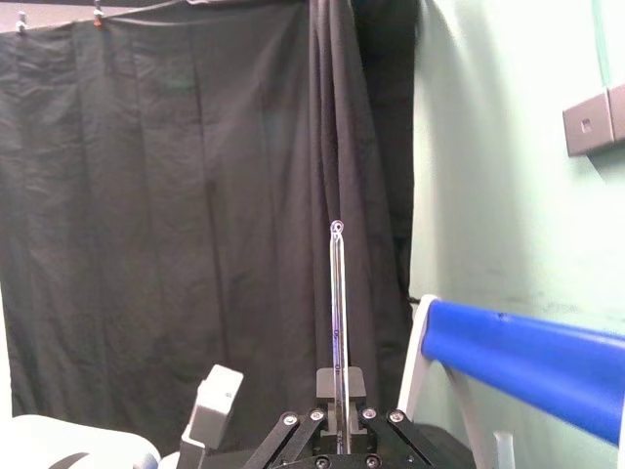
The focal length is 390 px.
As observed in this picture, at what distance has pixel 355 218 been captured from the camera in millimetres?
896

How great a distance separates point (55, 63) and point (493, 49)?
4.323 ft

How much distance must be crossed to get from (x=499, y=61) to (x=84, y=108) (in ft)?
3.97

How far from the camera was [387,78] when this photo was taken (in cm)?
116.5

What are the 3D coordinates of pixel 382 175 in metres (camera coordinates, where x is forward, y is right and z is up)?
(0.944, 0.162, 0.160)

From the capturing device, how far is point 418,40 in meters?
1.26

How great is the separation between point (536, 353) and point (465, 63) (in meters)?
0.93

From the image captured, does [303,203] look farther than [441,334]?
Yes

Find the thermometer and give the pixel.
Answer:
(337, 294)

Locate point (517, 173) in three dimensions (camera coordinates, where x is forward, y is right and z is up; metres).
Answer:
(0.859, 0.451, 0.151)

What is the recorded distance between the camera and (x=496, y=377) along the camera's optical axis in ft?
1.16

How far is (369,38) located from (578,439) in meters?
1.12

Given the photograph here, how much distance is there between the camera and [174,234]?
3.872 feet

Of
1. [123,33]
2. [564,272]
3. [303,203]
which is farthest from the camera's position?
[123,33]

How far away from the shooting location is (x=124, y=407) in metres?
1.16

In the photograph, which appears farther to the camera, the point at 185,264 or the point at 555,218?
the point at 185,264

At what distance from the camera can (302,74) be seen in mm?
1210

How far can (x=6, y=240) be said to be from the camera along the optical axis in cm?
118.9
